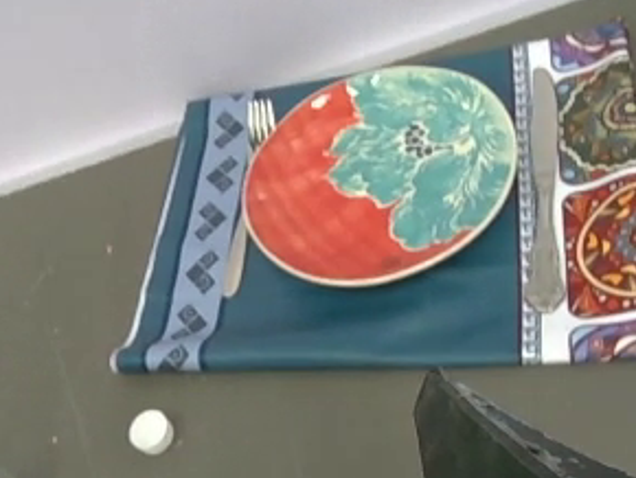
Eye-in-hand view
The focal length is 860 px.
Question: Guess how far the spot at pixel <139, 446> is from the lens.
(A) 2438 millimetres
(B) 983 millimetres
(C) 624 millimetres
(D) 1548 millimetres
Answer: C

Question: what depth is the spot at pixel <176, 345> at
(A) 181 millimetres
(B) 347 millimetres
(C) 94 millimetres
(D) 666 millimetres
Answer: D

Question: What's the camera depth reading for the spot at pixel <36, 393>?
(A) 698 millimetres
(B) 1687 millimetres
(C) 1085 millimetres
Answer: A

